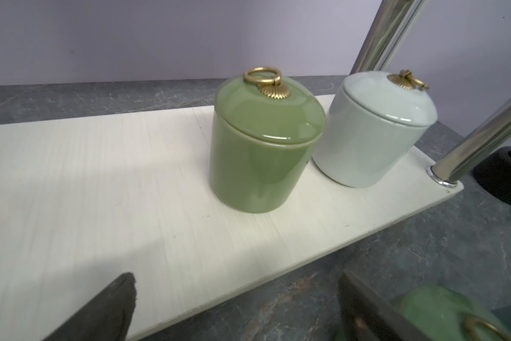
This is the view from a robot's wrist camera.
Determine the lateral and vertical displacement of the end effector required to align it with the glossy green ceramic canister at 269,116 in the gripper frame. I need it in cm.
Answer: The sideways and vertical offset from the gripper's axis to the glossy green ceramic canister at 269,116 is 2.2 centimetres right and 5.8 centimetres up.
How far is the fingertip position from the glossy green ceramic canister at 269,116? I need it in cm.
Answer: The glossy green ceramic canister at 269,116 is 8.5 centimetres away.
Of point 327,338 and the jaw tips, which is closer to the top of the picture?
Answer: The jaw tips are closer to the top edge than point 327,338.
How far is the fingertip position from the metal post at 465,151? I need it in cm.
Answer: The metal post at 465,151 is 27.3 centimetres away.
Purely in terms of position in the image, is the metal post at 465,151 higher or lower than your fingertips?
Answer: In the image, the metal post at 465,151 appears higher than the fingertips.
